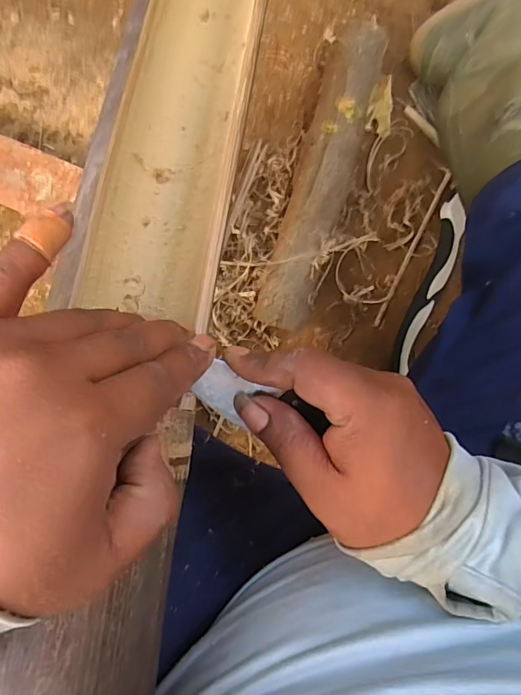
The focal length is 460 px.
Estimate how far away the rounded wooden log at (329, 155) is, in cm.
62.5
